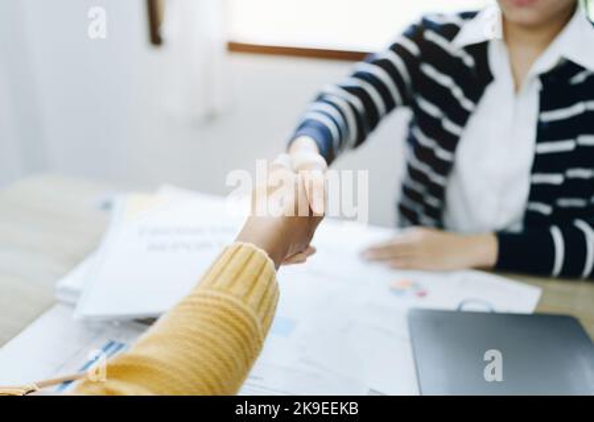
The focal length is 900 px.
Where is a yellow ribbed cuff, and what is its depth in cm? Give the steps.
Pixel: (246, 278)
Edges: (221, 255), (273, 311)
Apparent size = √((273 - 221)² + (311 - 255)²) = 76 px
Real size ≈ 8.0 cm
Depth = focal length × real size / apparent size = 900 × 8.0 / 76 = 94.7 cm
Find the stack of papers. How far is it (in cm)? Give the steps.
Pixel: (149, 255)
Edges: (75, 309), (226, 202)
Apparent size = √((226 - 75)² + (309 - 202)²) = 185 px
Real size ≈ 26.6 cm
Depth = focal length × real size / apparent size = 900 × 26.6 / 185 = 129.4 cm
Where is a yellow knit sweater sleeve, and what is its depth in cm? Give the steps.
Pixel: (202, 335)
Edges: (75, 393), (273, 274)
Apparent size = √((273 - 75)² + (393 - 274)²) = 231 px
Real size ≈ 22.6 cm
Depth = focal length × real size / apparent size = 900 × 22.6 / 231 = 88.1 cm
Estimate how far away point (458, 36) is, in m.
1.538
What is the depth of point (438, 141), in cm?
157.9
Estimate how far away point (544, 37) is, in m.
1.421
